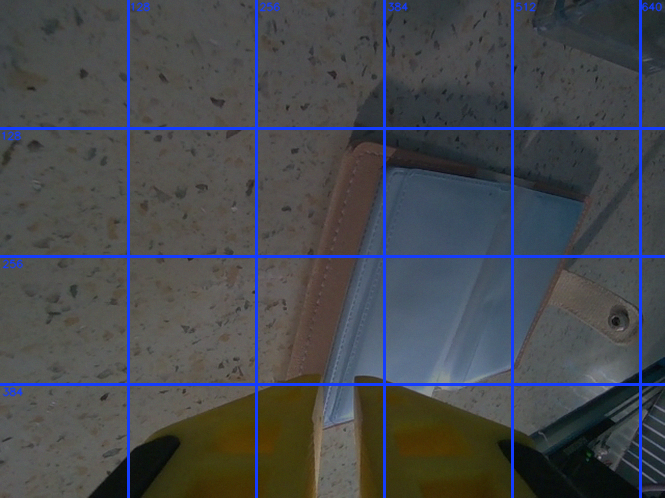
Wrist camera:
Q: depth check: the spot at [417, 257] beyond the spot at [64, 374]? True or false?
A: True.
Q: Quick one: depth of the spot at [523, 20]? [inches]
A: 5.3 in.
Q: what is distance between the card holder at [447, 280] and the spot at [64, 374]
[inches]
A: 4.7 in.
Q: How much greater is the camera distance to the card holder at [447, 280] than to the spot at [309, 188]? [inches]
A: 1.4 in.
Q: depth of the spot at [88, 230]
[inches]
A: 3.4 in.
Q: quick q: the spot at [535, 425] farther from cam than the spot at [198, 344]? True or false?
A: True.
